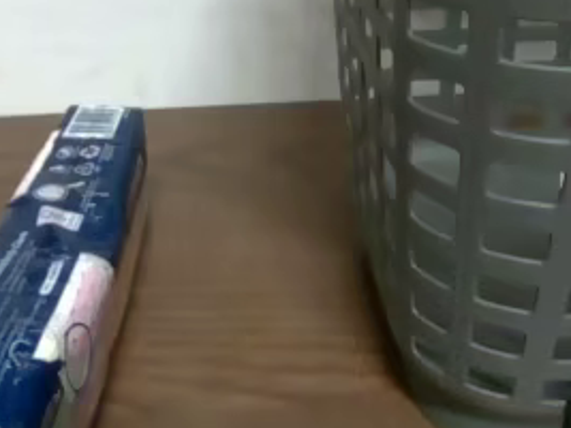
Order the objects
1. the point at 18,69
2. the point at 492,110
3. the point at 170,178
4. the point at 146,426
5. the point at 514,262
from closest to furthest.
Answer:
the point at 492,110 → the point at 514,262 → the point at 146,426 → the point at 170,178 → the point at 18,69

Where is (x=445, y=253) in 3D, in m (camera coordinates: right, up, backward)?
(0.055, -0.013, -0.251)

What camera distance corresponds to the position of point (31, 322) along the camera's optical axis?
0.881 feet

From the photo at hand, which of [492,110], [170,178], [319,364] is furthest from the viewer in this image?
[170,178]

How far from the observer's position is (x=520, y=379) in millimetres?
270

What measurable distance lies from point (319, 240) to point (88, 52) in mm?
287

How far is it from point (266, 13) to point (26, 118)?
234 millimetres

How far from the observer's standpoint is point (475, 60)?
19.8 cm

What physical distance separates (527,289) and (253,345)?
0.520ft

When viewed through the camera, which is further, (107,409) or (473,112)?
(107,409)

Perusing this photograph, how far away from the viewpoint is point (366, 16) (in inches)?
10.41

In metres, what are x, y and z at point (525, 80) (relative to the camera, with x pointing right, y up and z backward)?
(0.065, 0.037, -0.194)

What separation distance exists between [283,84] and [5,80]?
0.25 m

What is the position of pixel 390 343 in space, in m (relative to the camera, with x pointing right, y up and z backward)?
(0.053, -0.066, -0.370)

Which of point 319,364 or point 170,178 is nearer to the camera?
point 319,364

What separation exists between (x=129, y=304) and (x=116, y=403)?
7.3 cm

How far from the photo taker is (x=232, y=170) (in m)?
0.53

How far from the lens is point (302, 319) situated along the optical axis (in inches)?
15.15

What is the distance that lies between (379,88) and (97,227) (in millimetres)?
155

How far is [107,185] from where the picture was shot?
36.5cm

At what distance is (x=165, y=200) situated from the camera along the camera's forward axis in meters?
0.49

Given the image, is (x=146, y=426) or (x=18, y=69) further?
(x=18, y=69)

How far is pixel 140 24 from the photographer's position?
582 millimetres
